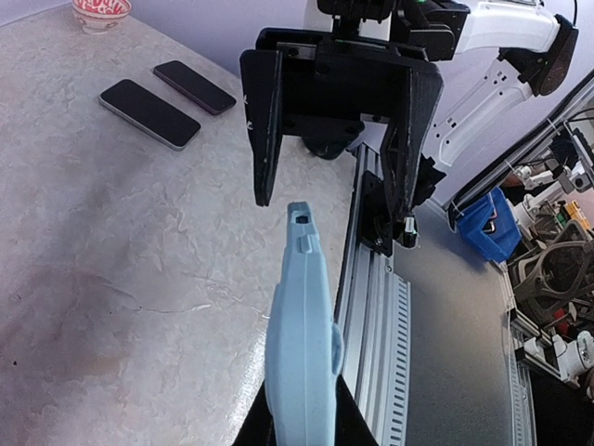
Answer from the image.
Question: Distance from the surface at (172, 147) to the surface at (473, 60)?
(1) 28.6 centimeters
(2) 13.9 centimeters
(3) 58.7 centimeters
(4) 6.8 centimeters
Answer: 3

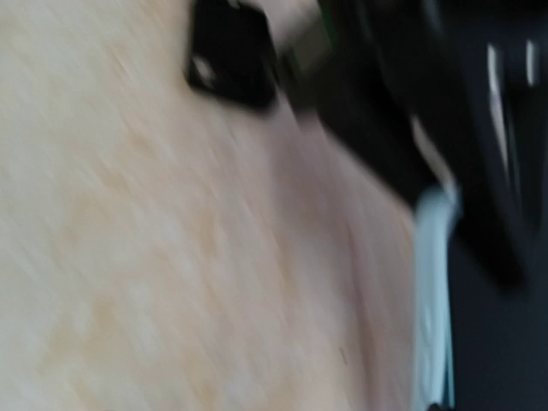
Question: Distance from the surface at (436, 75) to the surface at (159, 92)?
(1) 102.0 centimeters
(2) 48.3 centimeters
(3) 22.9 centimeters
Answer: 3

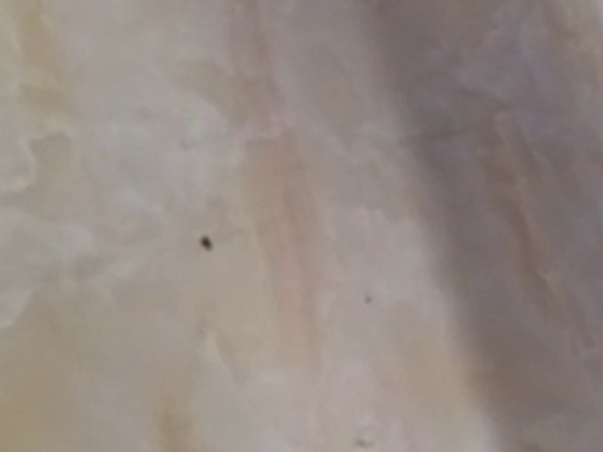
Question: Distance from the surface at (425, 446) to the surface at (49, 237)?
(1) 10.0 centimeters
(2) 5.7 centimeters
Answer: 1

